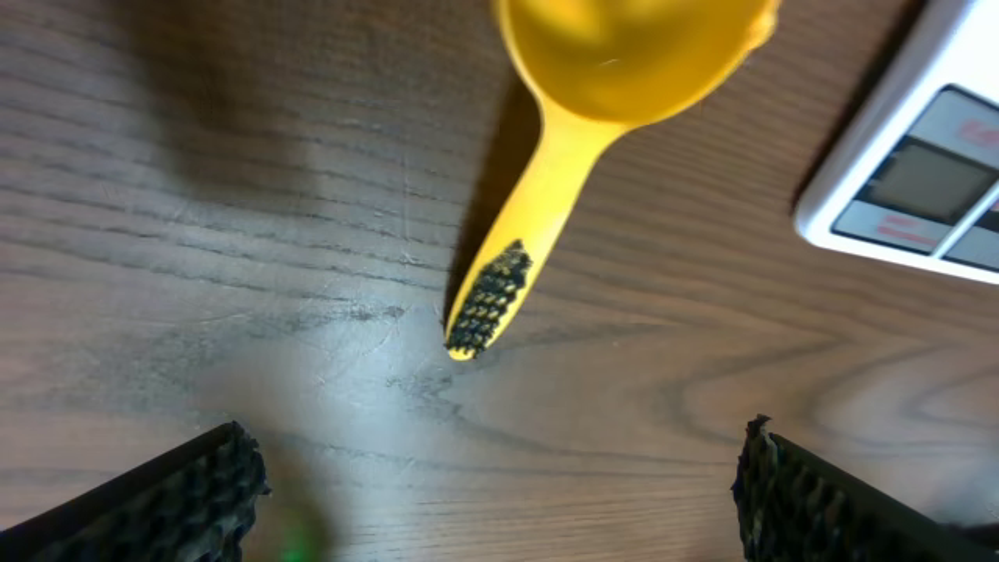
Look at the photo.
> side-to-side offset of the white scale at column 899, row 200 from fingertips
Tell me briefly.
0.143 m right, roughly.
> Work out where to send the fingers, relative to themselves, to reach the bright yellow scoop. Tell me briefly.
Roughly 0.032 m right, 0.066 m up and 0.073 m forward.
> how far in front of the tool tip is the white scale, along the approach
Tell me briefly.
Looks like 0.105 m.
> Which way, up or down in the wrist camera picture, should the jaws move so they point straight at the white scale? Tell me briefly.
Go up.
